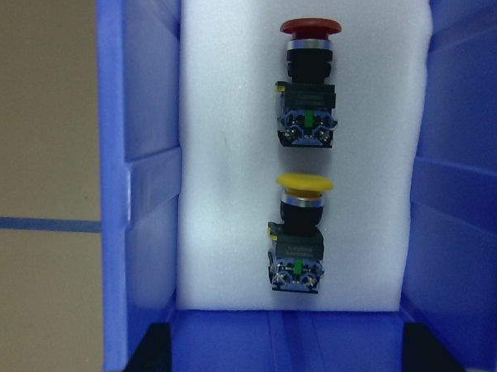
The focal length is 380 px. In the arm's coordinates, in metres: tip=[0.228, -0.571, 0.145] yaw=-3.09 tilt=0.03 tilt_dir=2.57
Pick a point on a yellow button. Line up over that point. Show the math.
Yellow button: pixel (301, 233)
Where the gripper would land: (276, 261)
Error right in the picture: about 0.018 m
Error up in the picture: about 0.017 m
Picture right, in the arm's axes = (cos(yaw), sin(yaw)) = (cos(-3.09), sin(-3.09)) = (-0.999, -0.052)
Picture up, in the arm's axes = (-sin(yaw), cos(yaw)) = (0.052, -0.999)
Move = error right * picture right + error up * picture up = 0.018 * (-0.999, -0.052) + 0.017 * (0.052, -0.999) = (-0.017, -0.018) m
New position = tip + move = (0.228, -0.571) + (-0.017, -0.018) = (0.211, -0.589) m
Length of the move = sqrt((-0.017)^2 + (-0.018)^2) = 0.025 m
Lined up already (within 0.02 m)? 0.025 >= 0.02, so no
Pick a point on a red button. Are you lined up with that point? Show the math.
Red button: pixel (307, 86)
Where the gripper would land: (276, 261)
Error right in the picture: about 0.022 m
Error up in the picture: about 0.112 m
Picture right, in the arm's axes = (cos(yaw), sin(yaw)) = (cos(-3.09), sin(-3.09)) = (-0.999, -0.052)
Picture up, in the arm's axes = (-sin(yaw), cos(yaw)) = (0.052, -0.999)
Move = error right * picture right + error up * picture up = 0.022 * (-0.999, -0.052) + 0.112 * (0.052, -0.999) = (-0.016, -0.113) m
New position = tip + move = (0.228, -0.571) + (-0.016, -0.113) = (0.212, -0.684) m
Length of the move = sqrt((-0.016)^2 + (-0.113)^2) = 0.114 m
Lined up (within 0.02 m)? 0.114 >= 0.02, so no
